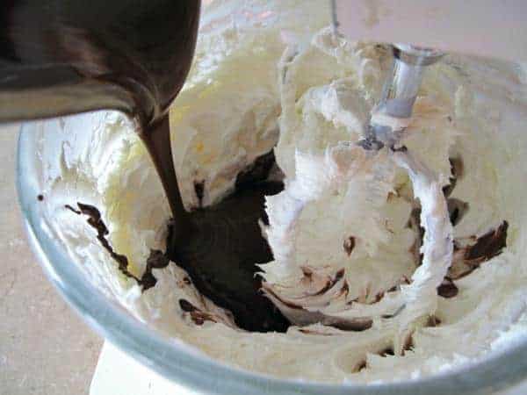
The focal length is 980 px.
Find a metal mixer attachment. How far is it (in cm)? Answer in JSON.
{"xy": [398, 96], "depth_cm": 42.8}
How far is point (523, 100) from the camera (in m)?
0.512
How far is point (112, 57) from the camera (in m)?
0.387
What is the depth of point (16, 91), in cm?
36.6
